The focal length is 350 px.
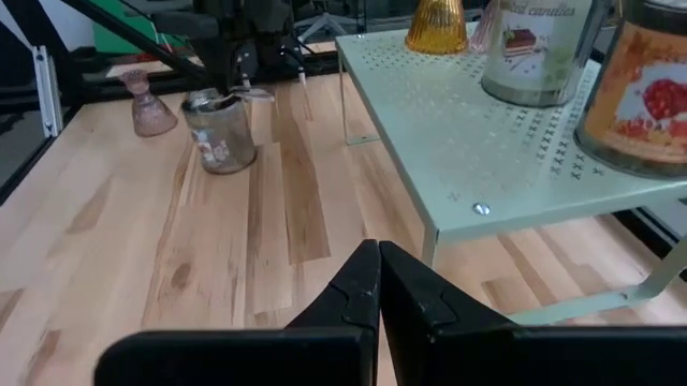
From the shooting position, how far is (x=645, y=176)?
0.670ft

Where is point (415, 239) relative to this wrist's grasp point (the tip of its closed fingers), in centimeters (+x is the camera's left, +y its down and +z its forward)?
(-6.0, 3.1, 26.4)

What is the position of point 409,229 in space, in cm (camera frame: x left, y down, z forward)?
(-6.5, 4.0, 38.4)

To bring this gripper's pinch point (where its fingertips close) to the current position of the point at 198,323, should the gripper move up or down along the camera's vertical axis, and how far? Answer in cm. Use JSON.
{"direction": "down", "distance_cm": 9.9}

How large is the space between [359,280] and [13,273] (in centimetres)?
46.1

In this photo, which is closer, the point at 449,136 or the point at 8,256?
the point at 449,136

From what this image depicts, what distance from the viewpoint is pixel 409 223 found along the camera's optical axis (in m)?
0.39

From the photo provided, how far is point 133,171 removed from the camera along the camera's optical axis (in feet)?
1.60

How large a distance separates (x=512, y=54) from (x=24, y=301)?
1.620ft

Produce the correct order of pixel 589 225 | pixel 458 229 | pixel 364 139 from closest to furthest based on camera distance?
pixel 458 229
pixel 589 225
pixel 364 139

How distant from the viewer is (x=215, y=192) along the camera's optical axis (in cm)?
44.5

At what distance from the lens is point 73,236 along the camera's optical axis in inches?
15.63

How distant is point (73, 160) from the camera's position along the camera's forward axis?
1.683ft

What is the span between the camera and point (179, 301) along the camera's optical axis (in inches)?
12.97

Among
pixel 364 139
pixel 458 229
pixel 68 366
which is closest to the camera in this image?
pixel 458 229

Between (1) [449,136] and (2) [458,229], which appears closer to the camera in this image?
(2) [458,229]

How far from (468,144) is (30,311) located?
1.385 feet

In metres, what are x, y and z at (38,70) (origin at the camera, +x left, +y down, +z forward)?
(0.521, -0.206, 0.574)

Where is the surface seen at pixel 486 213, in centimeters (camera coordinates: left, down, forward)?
(-7.5, 1.1, 19.0)

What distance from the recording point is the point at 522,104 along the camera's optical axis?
27.6cm

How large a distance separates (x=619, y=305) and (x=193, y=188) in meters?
0.48

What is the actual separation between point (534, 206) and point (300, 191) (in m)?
0.30

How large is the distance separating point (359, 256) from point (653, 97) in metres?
0.20

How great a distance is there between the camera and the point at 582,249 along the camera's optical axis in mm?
354

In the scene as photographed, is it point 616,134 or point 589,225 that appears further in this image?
point 589,225

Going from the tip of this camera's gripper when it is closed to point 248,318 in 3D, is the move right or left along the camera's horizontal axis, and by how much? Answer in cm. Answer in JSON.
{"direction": "left", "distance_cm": 10.3}

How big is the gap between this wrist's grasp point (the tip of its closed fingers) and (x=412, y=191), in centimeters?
10.9
